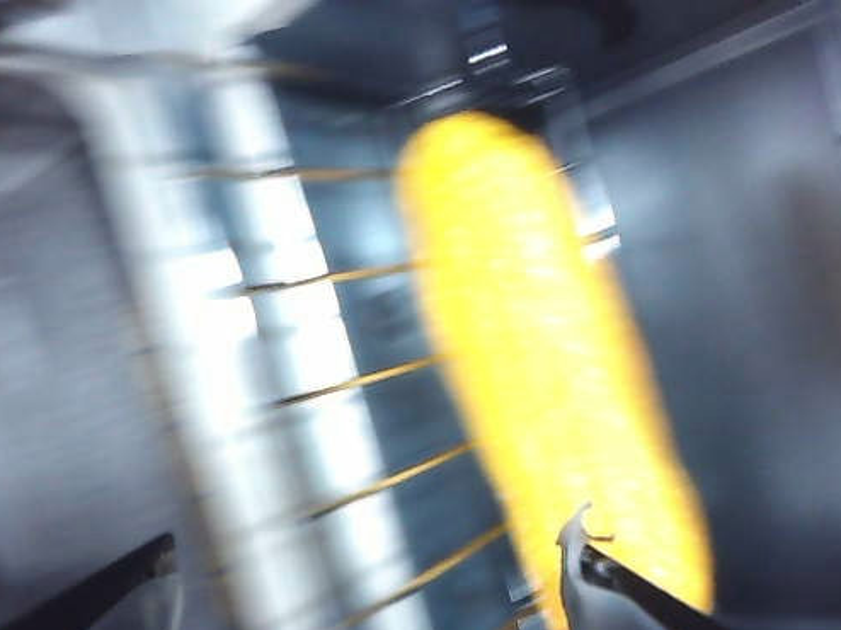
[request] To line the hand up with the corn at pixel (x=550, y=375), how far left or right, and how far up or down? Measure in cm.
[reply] 4.4 centimeters right / 1.1 centimeters up
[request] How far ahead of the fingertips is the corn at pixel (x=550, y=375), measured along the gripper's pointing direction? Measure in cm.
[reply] 6.5 centimeters
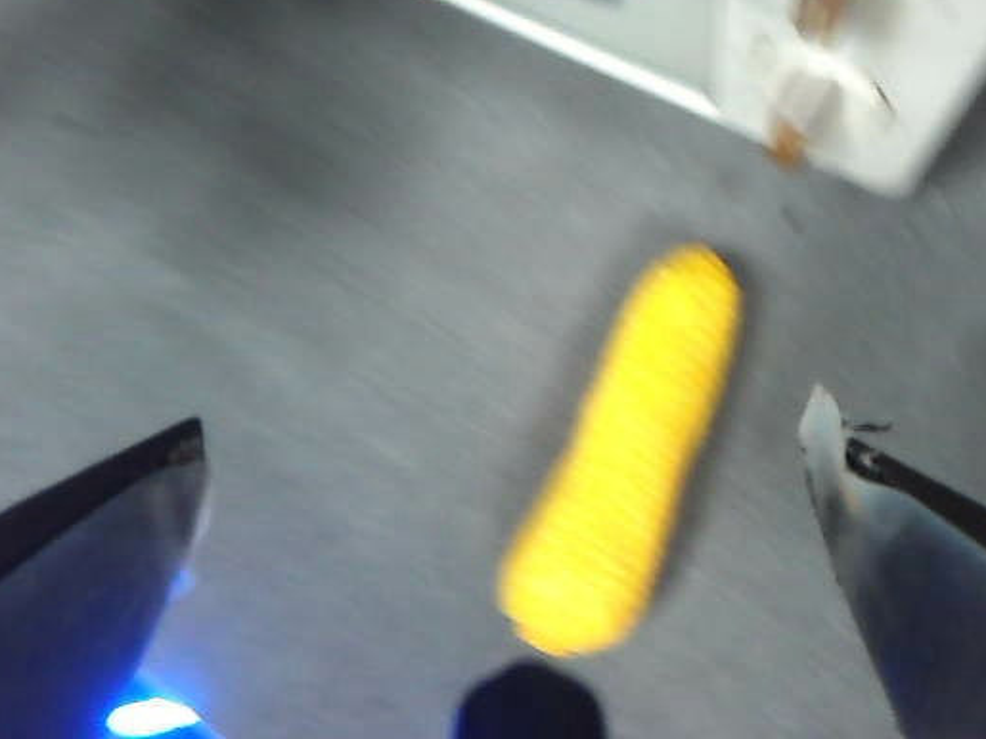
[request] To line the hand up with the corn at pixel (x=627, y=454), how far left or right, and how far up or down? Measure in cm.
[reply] 3.6 centimeters right / 8.1 centimeters down
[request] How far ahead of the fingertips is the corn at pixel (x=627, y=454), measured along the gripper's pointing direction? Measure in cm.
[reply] 12.3 centimeters
